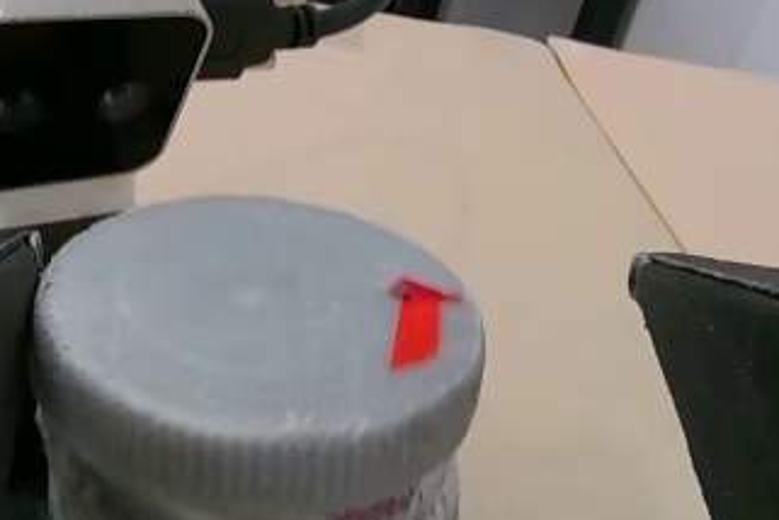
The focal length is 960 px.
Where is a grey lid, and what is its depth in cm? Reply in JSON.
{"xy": [214, 336], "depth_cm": 8.9}
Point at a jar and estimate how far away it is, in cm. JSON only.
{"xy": [251, 450], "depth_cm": 8.0}
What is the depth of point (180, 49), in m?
0.157
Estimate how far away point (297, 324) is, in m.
0.091
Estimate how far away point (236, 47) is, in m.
0.185
